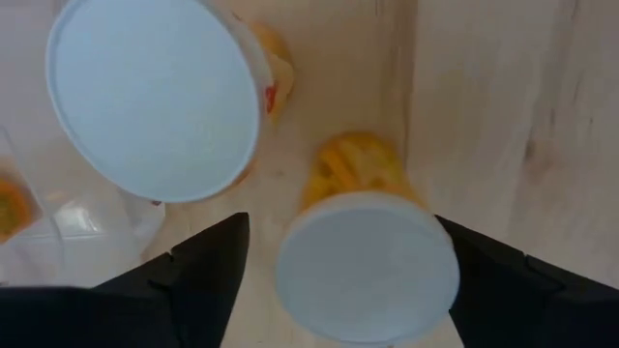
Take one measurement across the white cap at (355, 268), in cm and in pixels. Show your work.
Actual size ~ 4.3 cm
Opposite edges: (277, 268), (457, 268)
Size in pixels = 457 - 277 = 180 px
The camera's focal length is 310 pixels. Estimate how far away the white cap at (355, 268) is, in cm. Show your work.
Depth = focal length * actual size / size in pixels = 310 * 4.3 / 180 = 7.4 cm
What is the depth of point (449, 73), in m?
0.119
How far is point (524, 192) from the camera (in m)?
0.138
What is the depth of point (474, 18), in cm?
11.0
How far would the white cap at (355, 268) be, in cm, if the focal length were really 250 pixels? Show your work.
Depth = focal length * actual size / size in pixels = 250 * 4.3 / 180 = 6.0 cm
